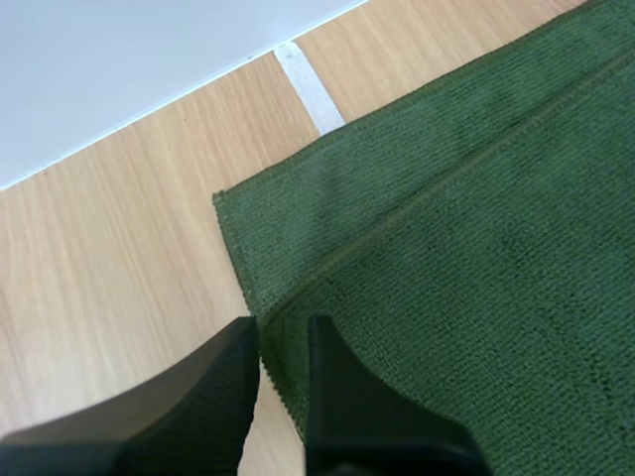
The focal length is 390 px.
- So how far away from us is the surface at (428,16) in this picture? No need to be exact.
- Approx. 172 millimetres
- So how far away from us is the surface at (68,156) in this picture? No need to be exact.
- Approx. 180 millimetres
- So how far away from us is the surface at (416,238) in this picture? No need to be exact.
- Approx. 151 millimetres
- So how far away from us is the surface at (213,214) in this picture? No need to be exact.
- Approx. 166 millimetres
